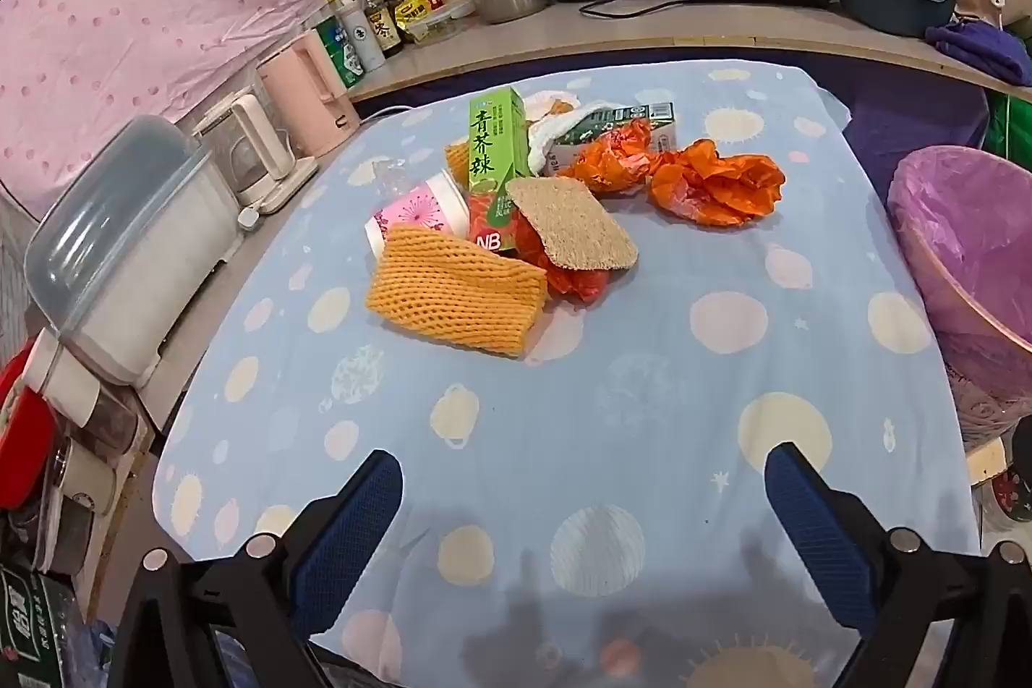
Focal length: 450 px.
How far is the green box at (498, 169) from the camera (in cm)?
35.2
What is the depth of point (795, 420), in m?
0.214
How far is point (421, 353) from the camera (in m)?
0.297
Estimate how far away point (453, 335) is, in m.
0.285
